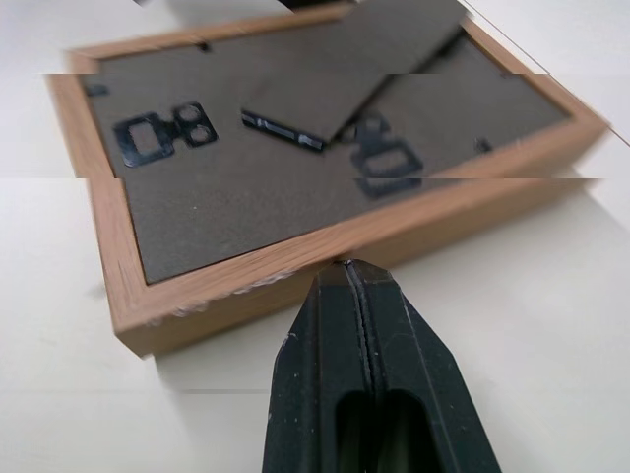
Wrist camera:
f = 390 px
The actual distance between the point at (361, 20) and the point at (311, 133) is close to 0.079 meters.
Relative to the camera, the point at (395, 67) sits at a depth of 0.149 meters.
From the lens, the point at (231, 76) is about 0.137 meters away.
